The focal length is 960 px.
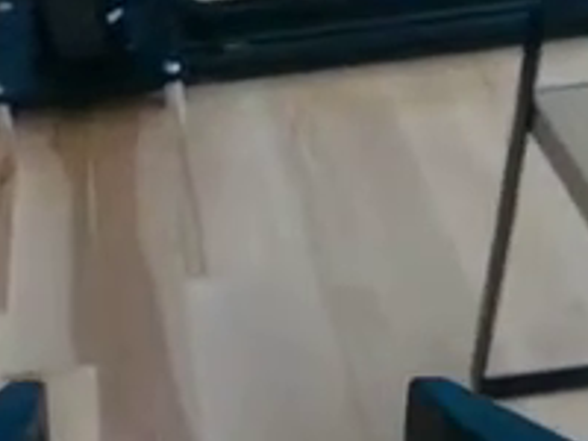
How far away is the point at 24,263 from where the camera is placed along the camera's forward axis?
478mm

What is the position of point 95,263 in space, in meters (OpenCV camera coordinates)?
(-0.103, 0.022, 0.478)

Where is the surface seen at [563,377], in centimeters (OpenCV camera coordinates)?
(11.1, 6.7, 42.0)

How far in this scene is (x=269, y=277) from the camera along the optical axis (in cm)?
46.9

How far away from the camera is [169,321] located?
0.45 metres

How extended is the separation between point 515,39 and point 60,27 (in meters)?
0.29

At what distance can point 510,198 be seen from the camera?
35.0 cm

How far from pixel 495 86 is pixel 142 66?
212mm

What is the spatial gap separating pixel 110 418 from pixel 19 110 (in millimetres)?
255

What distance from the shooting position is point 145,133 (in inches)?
22.23

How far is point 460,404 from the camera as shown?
100 mm

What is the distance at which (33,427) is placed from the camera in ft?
0.29

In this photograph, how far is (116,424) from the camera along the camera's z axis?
0.40 meters

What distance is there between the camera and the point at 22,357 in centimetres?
42.8

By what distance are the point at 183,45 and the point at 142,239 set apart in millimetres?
167

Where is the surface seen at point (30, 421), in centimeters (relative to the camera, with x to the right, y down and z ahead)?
(-2.6, 2.0, 9.0)
